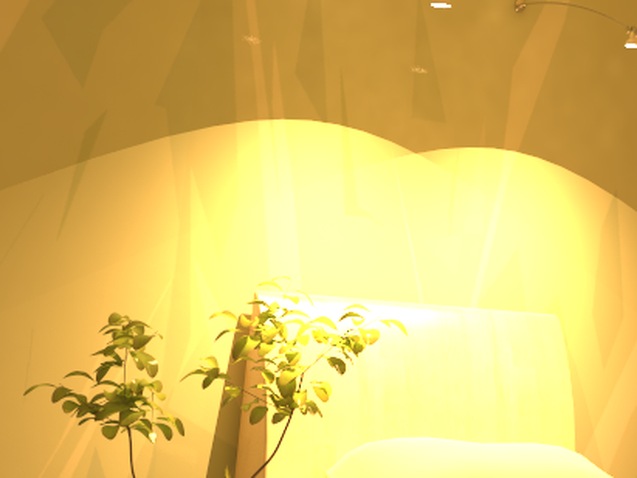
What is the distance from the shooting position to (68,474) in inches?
135

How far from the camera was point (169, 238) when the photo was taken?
3.55m

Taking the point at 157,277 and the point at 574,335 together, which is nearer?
the point at 157,277

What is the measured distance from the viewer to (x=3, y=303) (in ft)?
11.0

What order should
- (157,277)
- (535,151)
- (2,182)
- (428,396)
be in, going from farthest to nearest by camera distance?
(535,151), (428,396), (157,277), (2,182)

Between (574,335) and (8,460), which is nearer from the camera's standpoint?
(8,460)

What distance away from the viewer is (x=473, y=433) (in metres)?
3.83

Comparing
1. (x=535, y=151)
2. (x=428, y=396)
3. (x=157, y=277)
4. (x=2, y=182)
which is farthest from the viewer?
(x=535, y=151)

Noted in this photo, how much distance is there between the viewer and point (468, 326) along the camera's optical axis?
393 cm

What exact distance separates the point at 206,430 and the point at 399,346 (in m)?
0.58

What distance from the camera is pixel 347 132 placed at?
3799 mm

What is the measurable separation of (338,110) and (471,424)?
94cm

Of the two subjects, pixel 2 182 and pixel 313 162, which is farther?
pixel 313 162

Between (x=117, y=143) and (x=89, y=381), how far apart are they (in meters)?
0.60

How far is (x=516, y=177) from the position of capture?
13.4 feet

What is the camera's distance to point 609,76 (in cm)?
425

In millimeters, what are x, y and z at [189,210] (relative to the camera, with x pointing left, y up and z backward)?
(335, 75, -3574)

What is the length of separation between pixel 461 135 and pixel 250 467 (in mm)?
1151

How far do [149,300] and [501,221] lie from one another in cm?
114

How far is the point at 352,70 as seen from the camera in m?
3.80

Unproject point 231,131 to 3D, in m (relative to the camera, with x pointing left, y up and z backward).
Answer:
(0.23, 0.28, -3.62)

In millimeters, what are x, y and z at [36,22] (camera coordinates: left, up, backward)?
(689, 528, -3346)

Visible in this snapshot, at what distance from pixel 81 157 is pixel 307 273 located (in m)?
0.72
